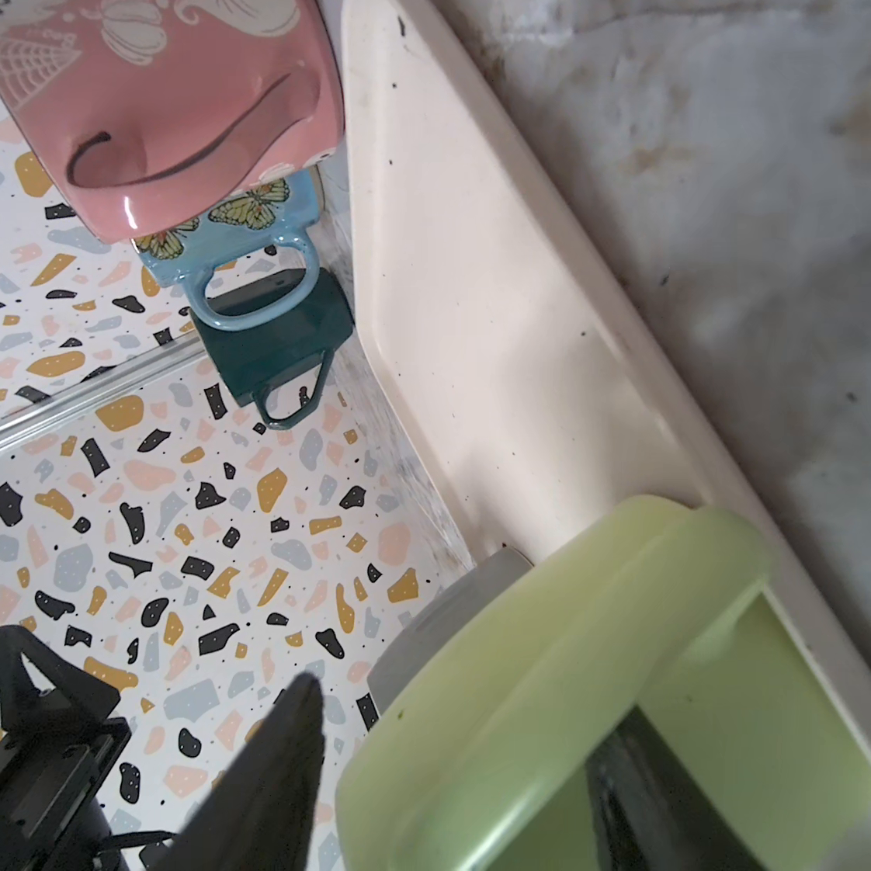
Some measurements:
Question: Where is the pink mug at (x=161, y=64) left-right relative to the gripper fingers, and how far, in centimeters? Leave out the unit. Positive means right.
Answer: -10.2

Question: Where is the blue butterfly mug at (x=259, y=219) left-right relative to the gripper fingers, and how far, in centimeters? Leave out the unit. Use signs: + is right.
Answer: -11.5

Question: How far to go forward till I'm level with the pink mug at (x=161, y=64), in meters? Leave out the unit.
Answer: 0.160

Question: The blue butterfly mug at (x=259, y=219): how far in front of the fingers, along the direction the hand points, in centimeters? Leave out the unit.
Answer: 27.5

